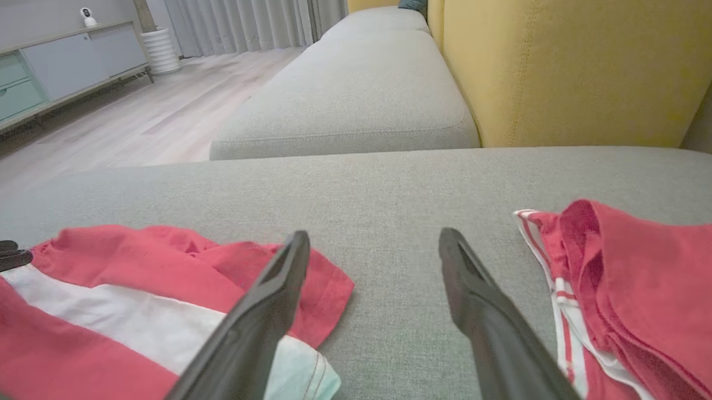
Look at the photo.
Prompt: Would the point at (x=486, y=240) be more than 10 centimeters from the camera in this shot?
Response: yes

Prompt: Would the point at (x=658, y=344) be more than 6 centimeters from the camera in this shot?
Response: yes

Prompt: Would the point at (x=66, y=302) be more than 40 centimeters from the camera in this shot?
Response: no

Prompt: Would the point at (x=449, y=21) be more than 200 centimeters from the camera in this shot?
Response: no

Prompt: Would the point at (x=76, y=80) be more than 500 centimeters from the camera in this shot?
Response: no

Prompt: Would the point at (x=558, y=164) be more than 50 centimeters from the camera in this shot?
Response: no

